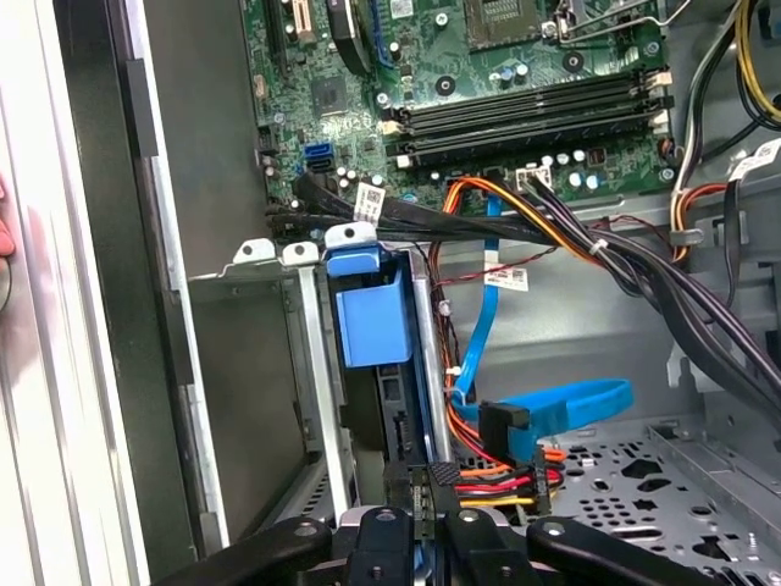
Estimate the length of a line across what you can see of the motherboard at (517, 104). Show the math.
Real span: about 24.4 cm
Endpoints: (256, 104), (670, 104)
Apparent span = 670 - 256 = 414 px
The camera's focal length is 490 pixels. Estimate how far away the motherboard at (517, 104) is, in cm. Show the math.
Distance from the camera = focal length * real span / apparent span = 490 * 24.4 / 414 = 28.9 cm
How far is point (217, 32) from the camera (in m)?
0.27
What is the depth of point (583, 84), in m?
0.28
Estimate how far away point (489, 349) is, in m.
0.32
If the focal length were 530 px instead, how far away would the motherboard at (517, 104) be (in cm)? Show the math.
Distance from the camera = focal length * real span / apparent span = 530 * 24.4 / 414 = 31.2 cm
